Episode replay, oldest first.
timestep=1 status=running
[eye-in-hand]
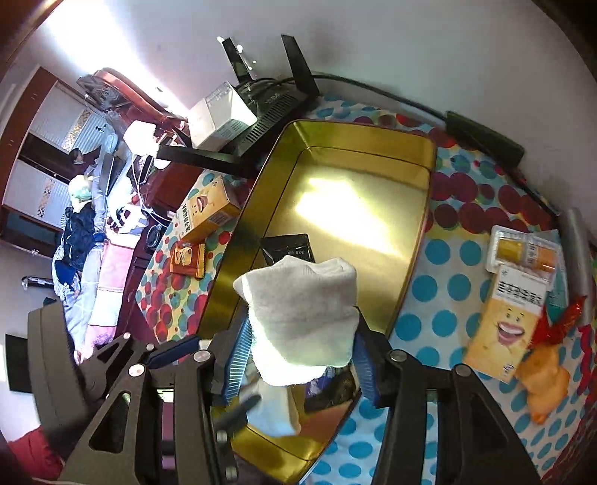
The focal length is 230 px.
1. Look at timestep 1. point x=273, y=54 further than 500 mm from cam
Nope.
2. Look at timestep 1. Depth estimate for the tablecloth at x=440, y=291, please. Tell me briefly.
193 mm, roughly.
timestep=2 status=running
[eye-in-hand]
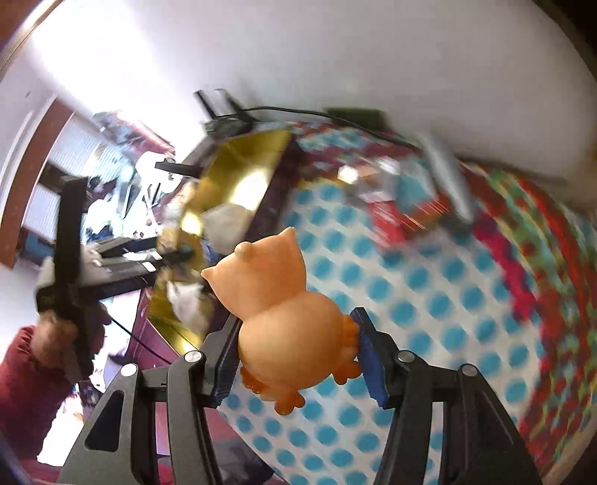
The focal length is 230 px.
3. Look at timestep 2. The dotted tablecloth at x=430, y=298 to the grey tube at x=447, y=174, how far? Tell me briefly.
About 122 mm, straight-line.
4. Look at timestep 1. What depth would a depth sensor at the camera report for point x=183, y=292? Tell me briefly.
Estimated at 320 mm.
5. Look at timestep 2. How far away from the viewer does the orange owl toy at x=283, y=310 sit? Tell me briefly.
About 92 mm.
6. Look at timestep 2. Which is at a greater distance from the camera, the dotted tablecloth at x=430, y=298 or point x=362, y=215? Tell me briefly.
point x=362, y=215
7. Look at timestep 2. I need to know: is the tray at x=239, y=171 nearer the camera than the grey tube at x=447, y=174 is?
Nope.
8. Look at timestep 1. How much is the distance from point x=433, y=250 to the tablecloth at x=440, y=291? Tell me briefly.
Around 42 mm.
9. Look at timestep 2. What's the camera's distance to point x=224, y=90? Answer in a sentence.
That's 389 mm.
